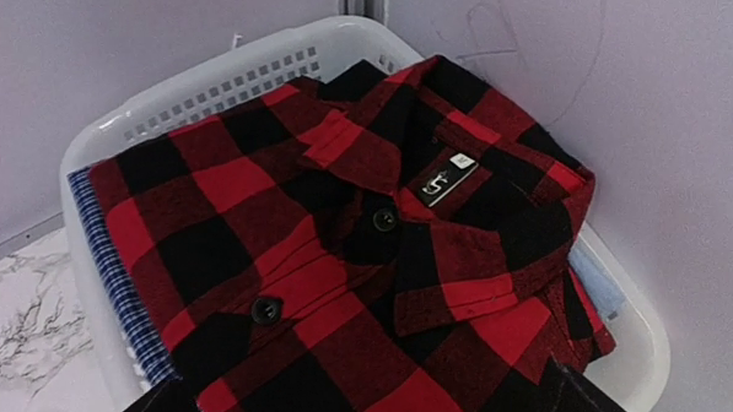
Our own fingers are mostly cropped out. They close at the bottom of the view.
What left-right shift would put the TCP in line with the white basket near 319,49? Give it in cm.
2.7 cm to the left, more or less.
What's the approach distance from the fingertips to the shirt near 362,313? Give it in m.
Roughly 0.083 m ahead of the tips.
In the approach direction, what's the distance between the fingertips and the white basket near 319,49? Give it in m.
Approx. 0.277 m.
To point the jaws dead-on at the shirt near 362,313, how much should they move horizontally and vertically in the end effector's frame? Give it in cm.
It's 0.3 cm to the right and 4.5 cm down.
